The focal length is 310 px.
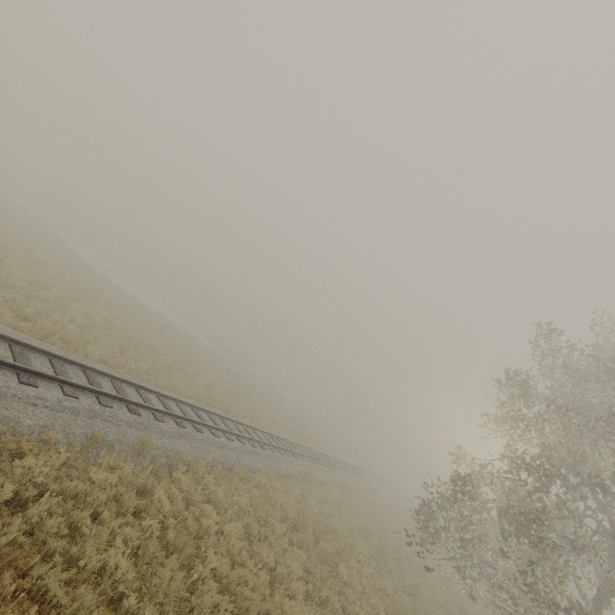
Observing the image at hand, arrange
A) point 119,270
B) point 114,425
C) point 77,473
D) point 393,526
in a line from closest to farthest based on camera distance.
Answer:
point 77,473
point 114,425
point 393,526
point 119,270

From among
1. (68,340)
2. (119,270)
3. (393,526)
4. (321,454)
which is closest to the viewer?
(68,340)

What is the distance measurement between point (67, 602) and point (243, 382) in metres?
32.9

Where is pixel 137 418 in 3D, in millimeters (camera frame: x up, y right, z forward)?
(-3621, -5533, 10031)

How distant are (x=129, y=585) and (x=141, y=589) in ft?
2.23

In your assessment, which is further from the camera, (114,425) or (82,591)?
(114,425)

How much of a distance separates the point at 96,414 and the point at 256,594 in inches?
244

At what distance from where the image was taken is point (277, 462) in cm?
1698

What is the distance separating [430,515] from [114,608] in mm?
13126

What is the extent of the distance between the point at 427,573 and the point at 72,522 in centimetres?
2127

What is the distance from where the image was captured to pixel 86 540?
19.1 feet

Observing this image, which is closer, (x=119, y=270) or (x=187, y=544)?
(x=187, y=544)

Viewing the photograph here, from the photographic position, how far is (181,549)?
694 centimetres

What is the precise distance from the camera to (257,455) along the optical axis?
15531 millimetres

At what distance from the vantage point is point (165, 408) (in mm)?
12305

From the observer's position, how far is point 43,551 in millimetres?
5059

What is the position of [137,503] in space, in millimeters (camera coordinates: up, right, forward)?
(-4732, -4104, 7441)

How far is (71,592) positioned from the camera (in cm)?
493

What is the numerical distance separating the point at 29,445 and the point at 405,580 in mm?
17475

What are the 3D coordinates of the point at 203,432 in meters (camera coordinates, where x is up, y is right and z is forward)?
(-5.21, -4.33, 12.77)

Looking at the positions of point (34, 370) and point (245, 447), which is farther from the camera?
point (245, 447)
